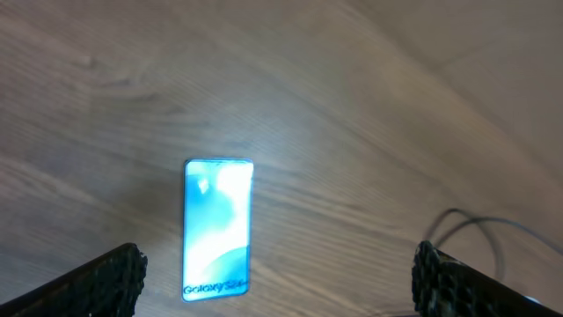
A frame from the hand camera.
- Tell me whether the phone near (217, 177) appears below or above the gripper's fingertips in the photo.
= above
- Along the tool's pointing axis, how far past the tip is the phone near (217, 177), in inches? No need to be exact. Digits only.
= 8
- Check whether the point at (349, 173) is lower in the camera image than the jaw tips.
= no
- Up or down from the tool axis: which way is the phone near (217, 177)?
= down
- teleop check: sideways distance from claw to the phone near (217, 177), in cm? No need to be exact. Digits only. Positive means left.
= 7
